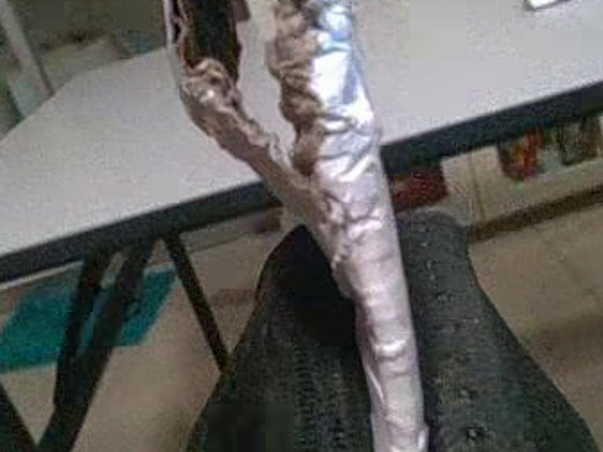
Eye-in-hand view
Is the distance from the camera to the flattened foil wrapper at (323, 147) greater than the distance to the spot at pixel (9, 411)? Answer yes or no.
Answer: No.
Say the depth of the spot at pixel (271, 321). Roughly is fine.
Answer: Roughly 7 cm.
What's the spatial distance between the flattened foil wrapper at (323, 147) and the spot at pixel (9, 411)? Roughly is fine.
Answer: Roughly 66 cm.
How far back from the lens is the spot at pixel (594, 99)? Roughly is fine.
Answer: Roughly 44 cm.
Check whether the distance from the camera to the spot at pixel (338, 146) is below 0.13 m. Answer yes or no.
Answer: Yes.
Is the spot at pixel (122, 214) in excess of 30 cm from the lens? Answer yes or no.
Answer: Yes.
